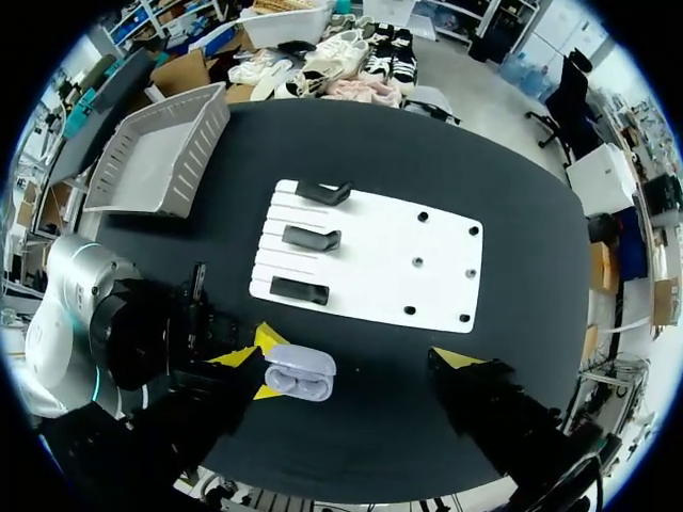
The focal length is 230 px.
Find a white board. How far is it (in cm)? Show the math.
Pixel: (395, 261)
Endpoints: (359, 318), (382, 196)
Size in the image = sqrt((382 - 359)^2 + (318 - 196)^2) = 124 px
Real size ≈ 15.9 cm
Depth = focal length * real size / size in the image = 230 * 15.9 / 124 = 29.5 cm
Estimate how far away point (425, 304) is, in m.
0.269
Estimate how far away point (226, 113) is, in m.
0.293
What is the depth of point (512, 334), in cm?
27.2
